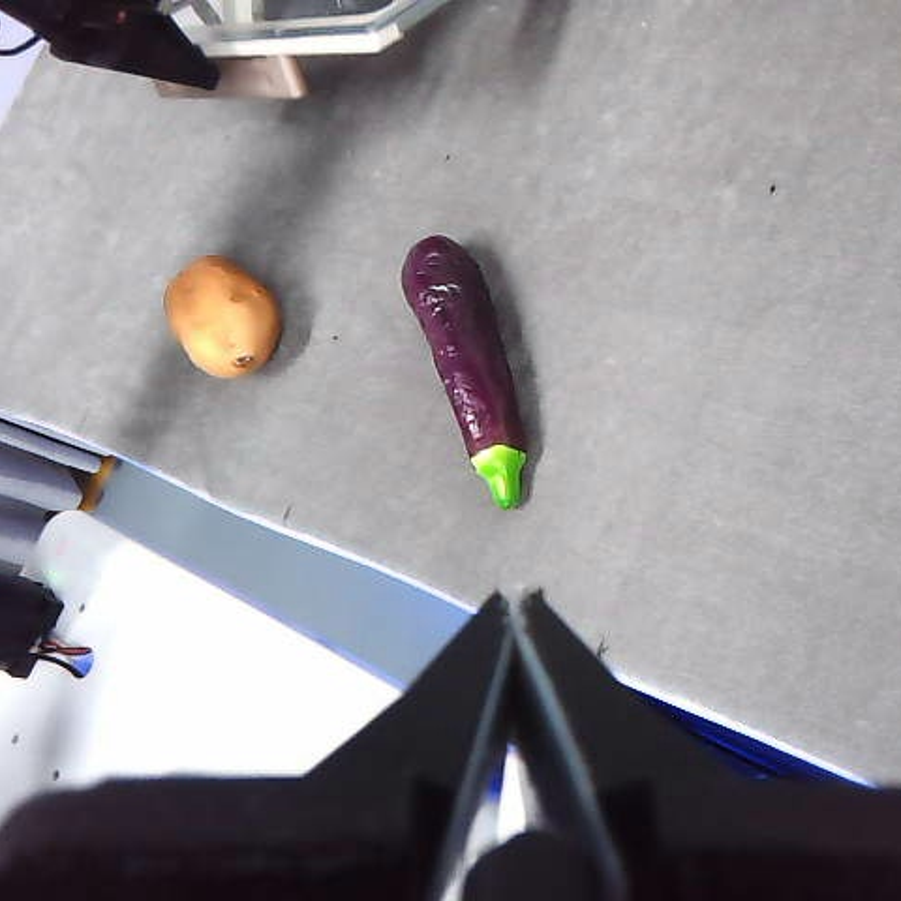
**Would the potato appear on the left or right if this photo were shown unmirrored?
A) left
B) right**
A) left

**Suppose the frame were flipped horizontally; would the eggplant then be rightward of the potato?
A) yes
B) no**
B) no

